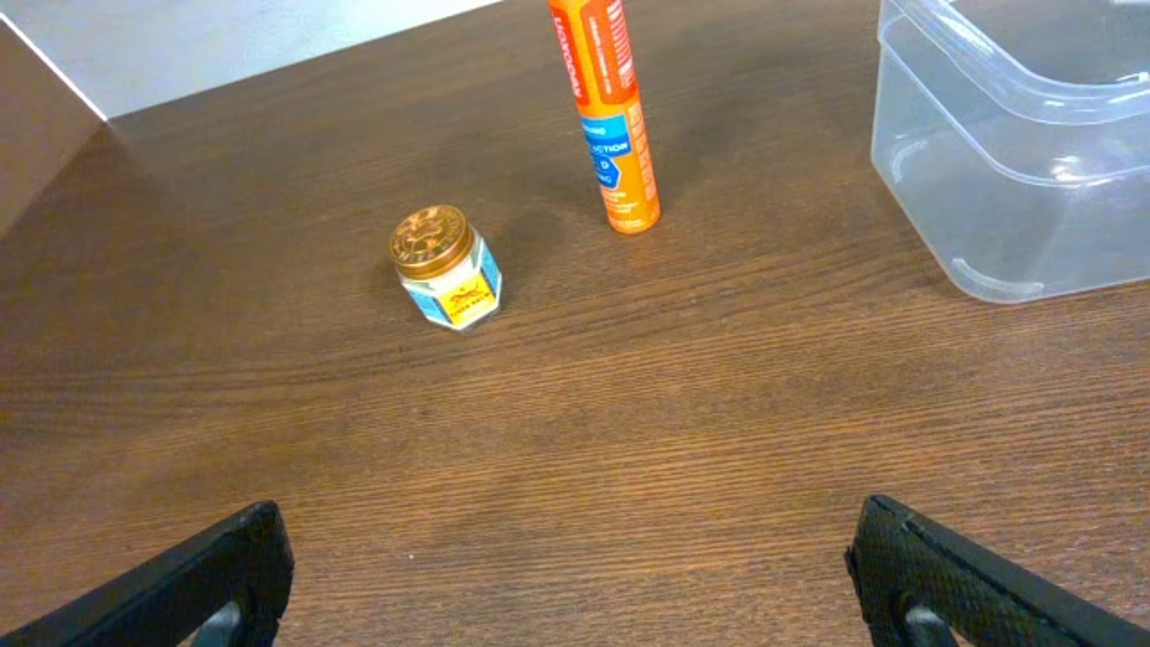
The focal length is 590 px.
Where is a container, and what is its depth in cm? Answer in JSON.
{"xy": [441, 254], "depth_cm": 26.1}
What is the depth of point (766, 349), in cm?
24.3
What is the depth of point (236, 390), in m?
0.310
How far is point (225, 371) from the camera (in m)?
0.322
